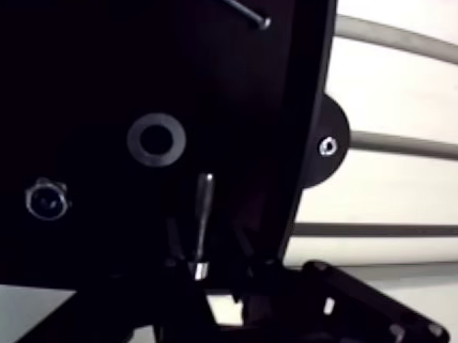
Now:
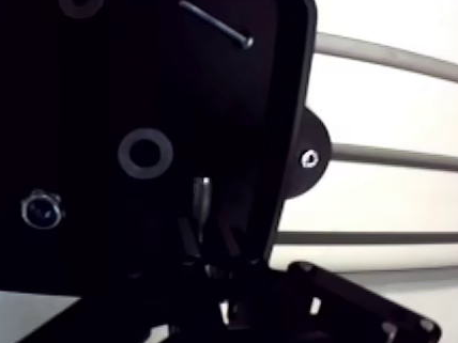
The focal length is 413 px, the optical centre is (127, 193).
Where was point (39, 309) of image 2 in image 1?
[45, 301]
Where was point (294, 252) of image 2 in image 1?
[310, 244]
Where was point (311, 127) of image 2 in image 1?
[331, 113]
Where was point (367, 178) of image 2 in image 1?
[386, 168]
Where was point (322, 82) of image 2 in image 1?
[340, 66]
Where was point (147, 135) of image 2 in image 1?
[158, 120]
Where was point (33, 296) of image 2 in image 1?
[38, 290]
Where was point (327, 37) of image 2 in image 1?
[343, 19]
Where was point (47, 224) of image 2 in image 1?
[52, 215]
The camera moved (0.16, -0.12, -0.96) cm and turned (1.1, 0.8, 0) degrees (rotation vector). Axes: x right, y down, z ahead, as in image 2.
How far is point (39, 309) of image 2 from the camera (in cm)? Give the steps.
Same point in image 1: (45, 301)
Lens distortion: too large to triangulate
Depth by eye ~ 21.7 cm
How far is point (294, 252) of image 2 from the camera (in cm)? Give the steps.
Same point in image 1: (310, 244)
Lens distortion: too large to triangulate
Depth by eye ~ 20.5 cm
